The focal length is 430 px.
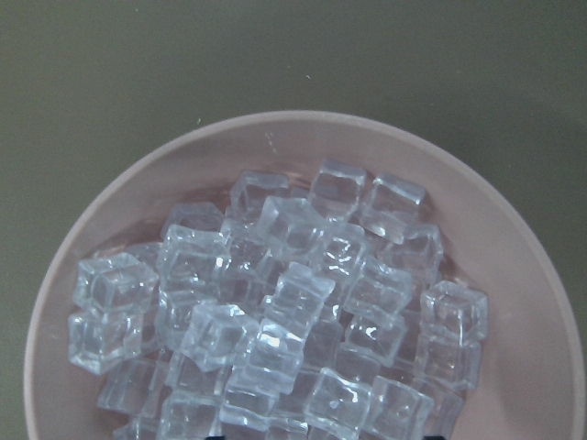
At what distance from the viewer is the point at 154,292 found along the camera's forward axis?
18.3cm

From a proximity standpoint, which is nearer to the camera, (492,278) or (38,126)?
(492,278)

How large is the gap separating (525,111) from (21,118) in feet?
0.987

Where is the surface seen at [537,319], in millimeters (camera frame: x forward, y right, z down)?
(162, 92, 37)

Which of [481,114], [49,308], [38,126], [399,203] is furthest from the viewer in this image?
[38,126]

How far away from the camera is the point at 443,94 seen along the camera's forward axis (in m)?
0.245

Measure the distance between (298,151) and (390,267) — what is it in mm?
67

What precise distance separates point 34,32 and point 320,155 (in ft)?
0.689

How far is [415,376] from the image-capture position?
0.204 m

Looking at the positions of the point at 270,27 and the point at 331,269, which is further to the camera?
the point at 270,27

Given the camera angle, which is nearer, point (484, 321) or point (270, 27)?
point (484, 321)

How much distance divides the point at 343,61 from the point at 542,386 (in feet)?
0.627

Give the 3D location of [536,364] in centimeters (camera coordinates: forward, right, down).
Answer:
(16.7, 9.5, 5.6)

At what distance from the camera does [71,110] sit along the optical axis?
0.858 feet

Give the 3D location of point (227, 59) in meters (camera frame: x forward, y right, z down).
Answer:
(0.254, -0.039, -0.097)

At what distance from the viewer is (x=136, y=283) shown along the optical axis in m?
0.176

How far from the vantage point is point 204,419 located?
18.5cm

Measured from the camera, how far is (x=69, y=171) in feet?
0.857

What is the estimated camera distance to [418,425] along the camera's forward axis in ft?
0.617

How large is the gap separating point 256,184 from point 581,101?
0.626 ft

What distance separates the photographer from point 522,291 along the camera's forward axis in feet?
0.541

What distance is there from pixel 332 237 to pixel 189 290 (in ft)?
0.216

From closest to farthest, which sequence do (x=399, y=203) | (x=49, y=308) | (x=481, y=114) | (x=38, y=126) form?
(x=49, y=308) < (x=399, y=203) < (x=481, y=114) < (x=38, y=126)
